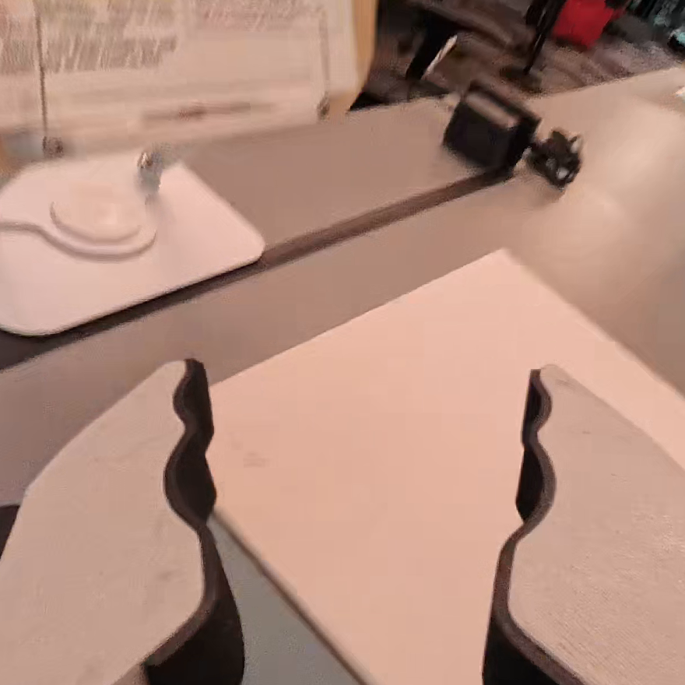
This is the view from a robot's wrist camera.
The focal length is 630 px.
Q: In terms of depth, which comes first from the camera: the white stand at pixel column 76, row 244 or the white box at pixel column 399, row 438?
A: the white box
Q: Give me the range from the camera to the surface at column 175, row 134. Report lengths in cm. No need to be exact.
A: approx. 36 cm
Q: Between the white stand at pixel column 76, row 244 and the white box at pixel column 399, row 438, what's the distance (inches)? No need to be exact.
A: approx. 12 in
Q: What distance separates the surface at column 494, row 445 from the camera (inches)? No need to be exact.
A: approx. 12 in
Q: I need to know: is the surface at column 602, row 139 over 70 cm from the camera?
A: yes
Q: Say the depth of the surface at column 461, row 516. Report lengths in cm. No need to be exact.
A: approx. 27 cm
